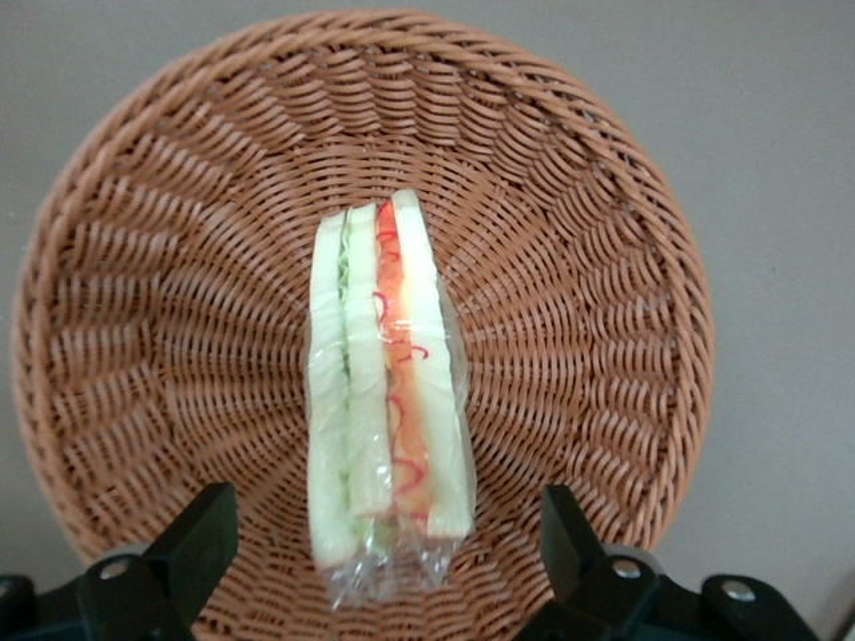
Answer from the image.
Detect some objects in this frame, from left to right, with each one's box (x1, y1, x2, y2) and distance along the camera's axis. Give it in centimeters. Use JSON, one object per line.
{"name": "brown wicker basket", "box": [13, 11, 712, 641], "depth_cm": 25.5}
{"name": "wrapped sandwich", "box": [306, 190, 474, 605], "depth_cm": 15.0}

